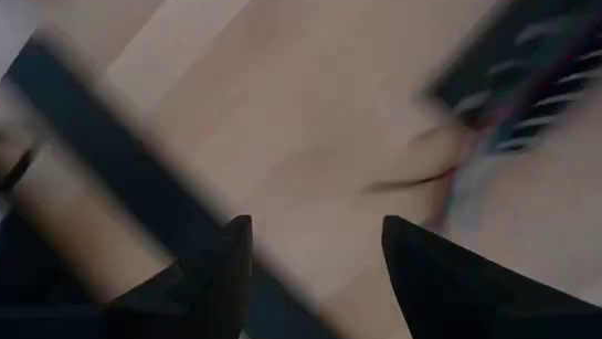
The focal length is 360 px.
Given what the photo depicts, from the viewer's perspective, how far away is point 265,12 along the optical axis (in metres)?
0.23

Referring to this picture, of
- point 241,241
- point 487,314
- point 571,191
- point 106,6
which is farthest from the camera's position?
point 106,6

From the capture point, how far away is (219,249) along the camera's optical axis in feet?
0.26

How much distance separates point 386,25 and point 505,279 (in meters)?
0.18

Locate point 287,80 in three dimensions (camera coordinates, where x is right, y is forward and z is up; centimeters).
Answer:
(-0.9, 22.7, 5.7)

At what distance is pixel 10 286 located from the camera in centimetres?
21.7

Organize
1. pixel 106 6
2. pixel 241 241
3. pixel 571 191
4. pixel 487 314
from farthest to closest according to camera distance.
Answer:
pixel 106 6 → pixel 571 191 → pixel 241 241 → pixel 487 314

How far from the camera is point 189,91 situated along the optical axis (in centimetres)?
23.5

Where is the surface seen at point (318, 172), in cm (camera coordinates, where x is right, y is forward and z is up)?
(1.1, 22.9, -0.2)

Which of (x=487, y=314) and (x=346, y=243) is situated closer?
(x=487, y=314)

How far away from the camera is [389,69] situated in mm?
219

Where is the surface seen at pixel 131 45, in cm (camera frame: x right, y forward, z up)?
(-11.5, 23.8, 8.4)

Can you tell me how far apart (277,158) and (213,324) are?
16.7 cm

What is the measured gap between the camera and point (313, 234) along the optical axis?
23.2cm

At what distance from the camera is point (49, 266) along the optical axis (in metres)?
0.24

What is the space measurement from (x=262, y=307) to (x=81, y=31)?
22.8 centimetres

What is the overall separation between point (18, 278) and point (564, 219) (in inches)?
13.46

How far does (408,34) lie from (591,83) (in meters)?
0.10

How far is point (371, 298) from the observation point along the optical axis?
0.23 metres

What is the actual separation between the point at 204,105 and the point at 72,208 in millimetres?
125

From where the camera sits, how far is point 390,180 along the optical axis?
0.734 ft

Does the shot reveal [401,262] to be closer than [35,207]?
Yes
